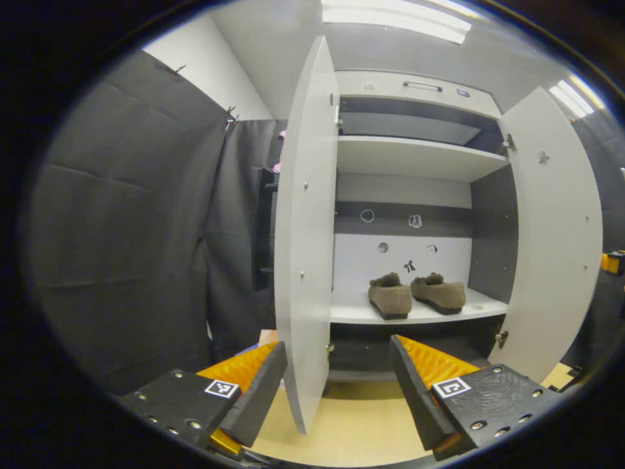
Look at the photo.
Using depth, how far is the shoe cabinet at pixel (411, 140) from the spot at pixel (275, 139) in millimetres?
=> 911 millimeters
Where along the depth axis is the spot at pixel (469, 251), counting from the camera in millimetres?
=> 597 millimeters
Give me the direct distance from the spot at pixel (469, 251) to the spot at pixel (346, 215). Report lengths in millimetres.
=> 484 millimeters
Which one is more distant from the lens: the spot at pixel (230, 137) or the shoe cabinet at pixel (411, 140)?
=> The spot at pixel (230, 137)
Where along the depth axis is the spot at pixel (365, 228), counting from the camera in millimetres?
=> 692 millimeters
